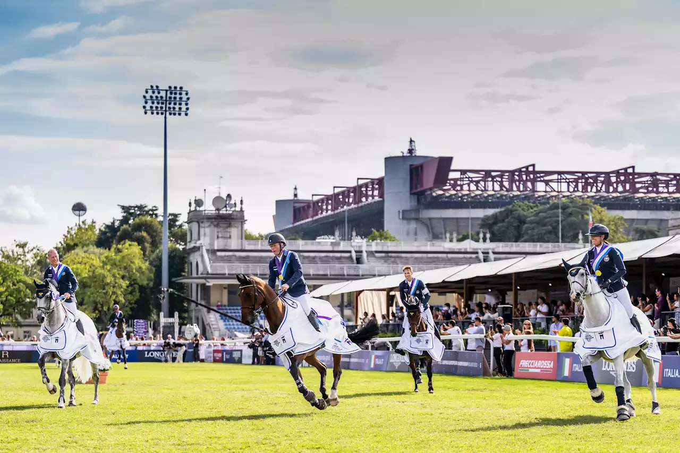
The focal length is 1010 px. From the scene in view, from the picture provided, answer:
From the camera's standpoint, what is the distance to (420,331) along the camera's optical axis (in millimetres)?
21922

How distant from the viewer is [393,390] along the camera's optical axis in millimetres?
21750

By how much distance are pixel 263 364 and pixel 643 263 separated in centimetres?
2060

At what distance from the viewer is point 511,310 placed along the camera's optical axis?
3775 cm

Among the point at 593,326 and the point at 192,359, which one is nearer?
the point at 593,326

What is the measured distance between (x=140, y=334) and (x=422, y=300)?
173ft

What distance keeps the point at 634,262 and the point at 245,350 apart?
23.4 m

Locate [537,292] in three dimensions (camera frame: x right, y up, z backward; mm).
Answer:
(9739, -3251, -49656)

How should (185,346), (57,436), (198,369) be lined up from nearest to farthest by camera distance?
1. (57,436)
2. (198,369)
3. (185,346)

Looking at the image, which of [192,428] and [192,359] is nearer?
[192,428]

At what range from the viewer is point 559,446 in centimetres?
1125

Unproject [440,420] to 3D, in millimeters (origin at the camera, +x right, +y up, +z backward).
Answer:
(1416, -2749, -14227)

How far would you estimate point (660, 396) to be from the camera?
18906 mm

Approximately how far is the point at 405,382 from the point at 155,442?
563 inches

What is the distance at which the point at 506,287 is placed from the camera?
171 feet

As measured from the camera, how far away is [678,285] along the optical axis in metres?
37.2

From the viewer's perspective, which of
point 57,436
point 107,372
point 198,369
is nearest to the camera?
point 57,436

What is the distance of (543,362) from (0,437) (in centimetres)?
1766

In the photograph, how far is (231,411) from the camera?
1602cm

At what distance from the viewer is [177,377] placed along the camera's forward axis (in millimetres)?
31719

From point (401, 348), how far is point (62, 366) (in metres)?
7.91

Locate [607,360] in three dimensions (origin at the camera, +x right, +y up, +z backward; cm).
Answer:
(374, -188, -1409)

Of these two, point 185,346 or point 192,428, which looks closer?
point 192,428
